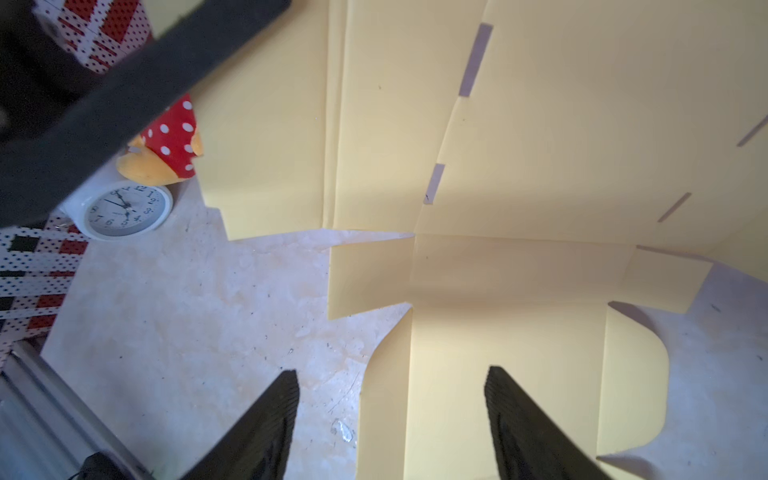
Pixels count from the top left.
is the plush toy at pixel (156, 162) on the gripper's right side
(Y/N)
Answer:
N.
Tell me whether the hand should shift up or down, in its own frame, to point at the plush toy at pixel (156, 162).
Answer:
Up.
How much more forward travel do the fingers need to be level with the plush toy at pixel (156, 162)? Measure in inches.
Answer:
About 8.0 inches.
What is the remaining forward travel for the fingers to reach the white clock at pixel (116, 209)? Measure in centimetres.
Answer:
About 20.4 centimetres.
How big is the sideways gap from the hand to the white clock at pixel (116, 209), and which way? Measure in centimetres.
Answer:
Left by 28.2 centimetres.
